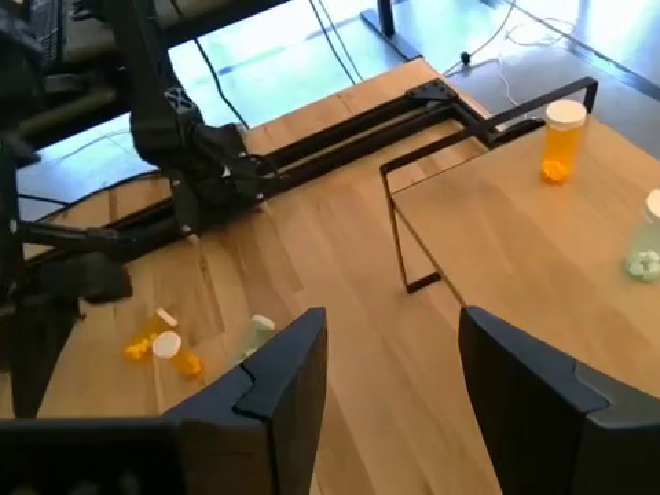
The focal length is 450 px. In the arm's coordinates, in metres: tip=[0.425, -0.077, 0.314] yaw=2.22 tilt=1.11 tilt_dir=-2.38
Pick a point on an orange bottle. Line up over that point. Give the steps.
Orange bottle: pixel (563, 142)
Spot straight below the gripper: below the image
Offset right in the image ≈ 0.116 m
Offset up in the image ≈ 0.219 m
Image right, in the arm's axes = (cos(yaw), sin(yaw)) = (cos(2.22), sin(2.22)) = (-0.605, 0.797)
Image up, in the arm's axes = (-sin(yaw), cos(yaw)) = (-0.797, -0.605)
Move = offset right × image right + offset up × image up = 0.116 × (-0.605, 0.797) + 0.219 × (-0.797, -0.605) = (-0.245, -0.040) m
Goal = tip + move = (0.425, -0.077) + (-0.245, -0.040) = (0.180, -0.117) m
Distance to move = √((-0.245)² + (-0.040)²) = 0.248 m
Already lined up (within 0.02 m)? 0.248 ≥ 0.02, so no
